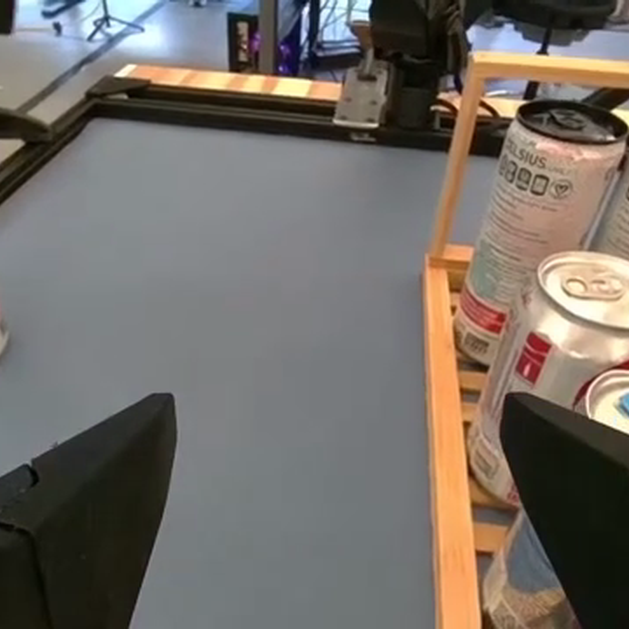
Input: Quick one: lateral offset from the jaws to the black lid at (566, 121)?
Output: right 13.9 centimeters
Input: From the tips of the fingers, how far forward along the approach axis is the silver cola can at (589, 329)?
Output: about 11.5 centimeters
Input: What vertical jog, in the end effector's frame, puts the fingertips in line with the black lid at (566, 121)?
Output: up 5.2 centimeters
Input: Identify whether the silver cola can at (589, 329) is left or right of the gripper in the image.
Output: right
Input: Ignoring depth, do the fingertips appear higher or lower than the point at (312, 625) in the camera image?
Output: higher
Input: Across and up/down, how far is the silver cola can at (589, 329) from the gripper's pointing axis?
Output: right 11.1 centimeters / down 2.6 centimeters
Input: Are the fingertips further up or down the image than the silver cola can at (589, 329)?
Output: down
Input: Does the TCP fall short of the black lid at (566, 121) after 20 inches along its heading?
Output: no
